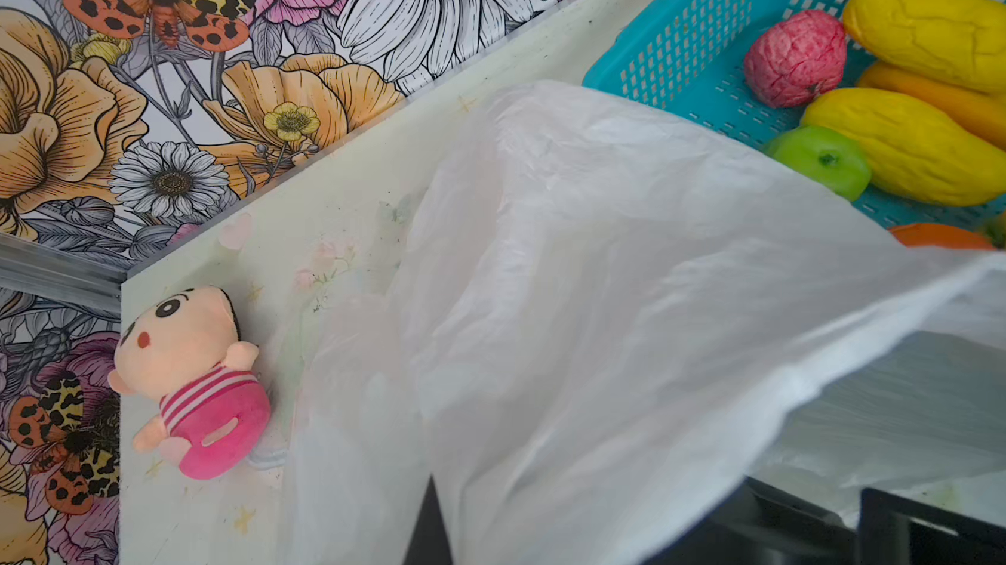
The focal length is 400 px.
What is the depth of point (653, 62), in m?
0.357
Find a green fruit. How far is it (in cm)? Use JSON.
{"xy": [812, 150], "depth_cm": 29.2}
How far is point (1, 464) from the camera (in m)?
0.401
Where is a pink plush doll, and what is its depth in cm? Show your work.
Location: (184, 361)
Edges: (160, 302), (223, 472)
Size in the image = sqrt((223 - 160)^2 + (472 - 302)^2) = 181 px
Actual size: about 16.5 cm
Distance from the camera = focal length * actual size / size in the image = 400 * 16.5 / 181 = 36.5 cm
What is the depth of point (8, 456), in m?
0.409
